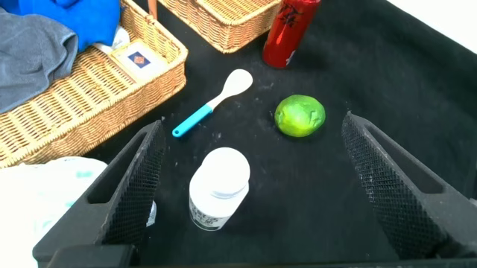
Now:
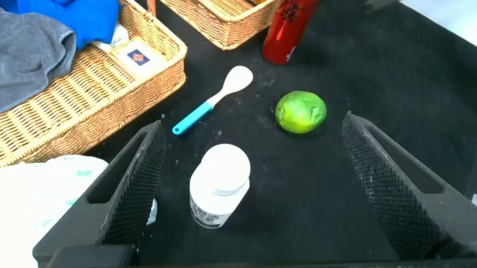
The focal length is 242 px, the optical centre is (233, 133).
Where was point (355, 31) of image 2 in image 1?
[354, 36]
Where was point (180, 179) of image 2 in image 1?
[180, 181]
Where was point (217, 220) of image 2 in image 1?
[216, 223]
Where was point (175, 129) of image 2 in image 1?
[175, 132]
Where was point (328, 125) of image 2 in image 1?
[327, 128]
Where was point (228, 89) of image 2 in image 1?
[228, 92]
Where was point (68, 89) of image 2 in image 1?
[68, 91]
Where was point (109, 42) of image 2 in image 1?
[111, 44]
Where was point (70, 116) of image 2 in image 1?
[70, 117]
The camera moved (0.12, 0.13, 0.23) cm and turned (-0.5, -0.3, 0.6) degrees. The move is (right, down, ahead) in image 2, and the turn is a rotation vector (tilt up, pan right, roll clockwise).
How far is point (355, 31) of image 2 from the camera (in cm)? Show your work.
Same point in image 1: (354, 36)
Lens distortion: small
With the camera's turn undone = (354, 36) rotated by (0.5, 0.3, -0.6) degrees = (355, 32)
Shift in y = 32 - 31 = 1 px, too small to triangulate
Depth by eye ≈ 55.7 cm
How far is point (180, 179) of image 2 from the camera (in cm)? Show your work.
Same point in image 1: (180, 181)
Lens distortion: small
With the camera's turn undone = (180, 181) rotated by (0.5, 0.3, -0.6) degrees = (182, 179)
Shift in x = 182 - 180 = 2 px, too small to triangulate
Depth by eye ≈ 32.8 cm
